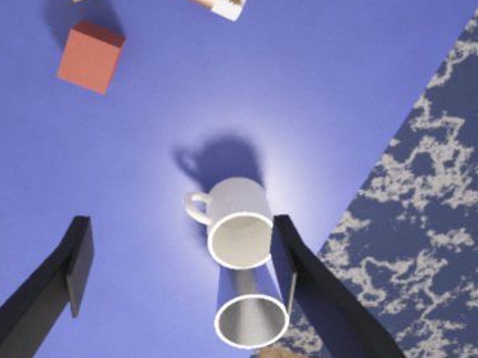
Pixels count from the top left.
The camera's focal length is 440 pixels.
fingertip plane to the mug @ (237, 232): 305 mm
end effector approach offset of the cup @ (252, 312): 259 mm
the block @ (91, 57) ahead of fingertips along the tool axis: 268 mm
